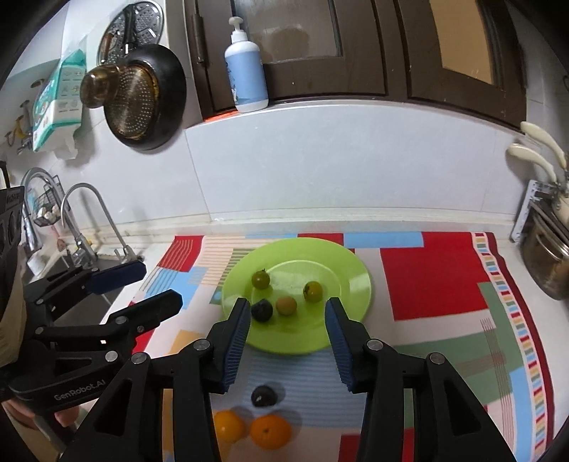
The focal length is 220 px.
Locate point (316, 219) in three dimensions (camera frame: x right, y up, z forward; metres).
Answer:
(0.053, 0.045, 0.396)

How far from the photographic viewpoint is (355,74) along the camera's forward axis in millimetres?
286

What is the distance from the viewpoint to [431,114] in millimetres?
247

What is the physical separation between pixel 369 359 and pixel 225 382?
0.054m

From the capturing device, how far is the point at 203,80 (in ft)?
1.048

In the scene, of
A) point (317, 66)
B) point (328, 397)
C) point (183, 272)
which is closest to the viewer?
point (328, 397)

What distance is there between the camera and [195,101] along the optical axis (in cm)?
33.9

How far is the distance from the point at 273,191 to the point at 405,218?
25.2 cm

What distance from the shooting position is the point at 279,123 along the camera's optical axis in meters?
0.308

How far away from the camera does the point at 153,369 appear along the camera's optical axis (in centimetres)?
6.1

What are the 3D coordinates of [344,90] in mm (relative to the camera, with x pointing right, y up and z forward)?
(101, 273, 310)

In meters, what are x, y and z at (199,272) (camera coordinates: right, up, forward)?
(-0.166, -0.052, 0.387)

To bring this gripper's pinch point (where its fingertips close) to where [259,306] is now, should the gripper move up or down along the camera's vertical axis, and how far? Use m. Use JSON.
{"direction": "down", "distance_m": 0.044}

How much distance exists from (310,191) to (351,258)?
13.8cm

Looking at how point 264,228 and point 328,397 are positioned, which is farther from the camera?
point 264,228

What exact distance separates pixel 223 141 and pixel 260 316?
0.952ft

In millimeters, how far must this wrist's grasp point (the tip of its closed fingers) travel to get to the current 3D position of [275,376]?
150

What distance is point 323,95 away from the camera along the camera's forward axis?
32.2cm

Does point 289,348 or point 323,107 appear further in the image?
point 323,107

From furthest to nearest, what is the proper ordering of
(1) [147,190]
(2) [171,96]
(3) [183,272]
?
(1) [147,190]
(3) [183,272]
(2) [171,96]

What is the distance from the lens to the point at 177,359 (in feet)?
0.220

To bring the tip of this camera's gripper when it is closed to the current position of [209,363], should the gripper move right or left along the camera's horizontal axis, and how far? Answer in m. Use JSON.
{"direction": "left", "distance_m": 0.031}

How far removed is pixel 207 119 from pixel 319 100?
208 mm

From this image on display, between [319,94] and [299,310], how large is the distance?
1.189 feet

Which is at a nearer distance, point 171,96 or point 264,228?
point 171,96

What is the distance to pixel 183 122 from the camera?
0.322m

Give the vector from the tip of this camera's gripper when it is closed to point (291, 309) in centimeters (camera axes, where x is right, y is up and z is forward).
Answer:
(0.4, -4.8, 14.7)
